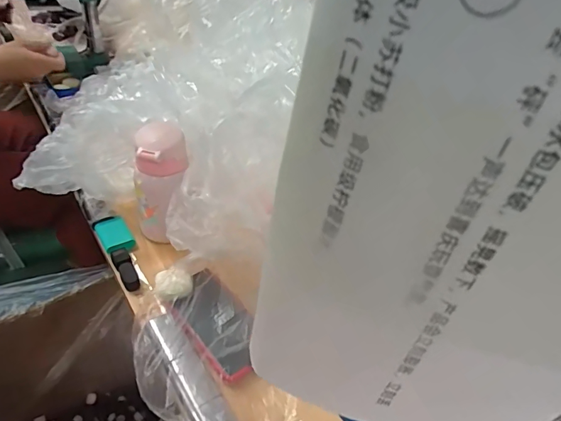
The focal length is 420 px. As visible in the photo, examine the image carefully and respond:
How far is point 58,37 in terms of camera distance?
1.209 meters

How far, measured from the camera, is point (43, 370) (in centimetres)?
73.9

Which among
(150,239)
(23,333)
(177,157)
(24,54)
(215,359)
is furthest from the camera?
(24,54)

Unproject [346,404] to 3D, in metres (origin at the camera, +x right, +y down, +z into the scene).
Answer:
(0.016, 0.046, 0.100)

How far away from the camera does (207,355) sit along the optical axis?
472 millimetres

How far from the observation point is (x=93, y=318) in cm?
74.0

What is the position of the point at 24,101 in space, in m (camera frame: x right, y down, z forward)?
(-0.804, -0.343, 1.336)

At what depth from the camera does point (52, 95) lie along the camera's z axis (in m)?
0.928

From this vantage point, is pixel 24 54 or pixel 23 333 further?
pixel 24 54

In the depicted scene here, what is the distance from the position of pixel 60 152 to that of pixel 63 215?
0.526m

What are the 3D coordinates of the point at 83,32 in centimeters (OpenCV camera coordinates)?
(-49.9, -45.1, 107.4)

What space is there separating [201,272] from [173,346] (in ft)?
0.372

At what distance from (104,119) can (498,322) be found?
2.052 ft

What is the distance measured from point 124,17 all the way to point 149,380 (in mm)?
1170

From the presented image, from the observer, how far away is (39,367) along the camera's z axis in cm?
73.5

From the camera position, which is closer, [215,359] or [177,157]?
[215,359]

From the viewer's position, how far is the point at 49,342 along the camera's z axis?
2.376ft

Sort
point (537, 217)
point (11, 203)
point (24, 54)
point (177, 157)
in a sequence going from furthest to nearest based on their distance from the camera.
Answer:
point (11, 203) → point (24, 54) → point (177, 157) → point (537, 217)

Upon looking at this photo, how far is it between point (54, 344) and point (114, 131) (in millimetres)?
392

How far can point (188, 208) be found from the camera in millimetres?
515

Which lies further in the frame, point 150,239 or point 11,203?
point 11,203

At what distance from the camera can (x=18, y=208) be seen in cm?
97.8
